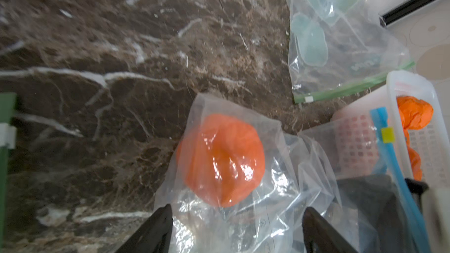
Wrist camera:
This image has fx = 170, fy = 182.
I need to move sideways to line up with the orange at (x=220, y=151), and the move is 12 mm to the left.
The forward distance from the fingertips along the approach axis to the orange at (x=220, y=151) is 43 mm.
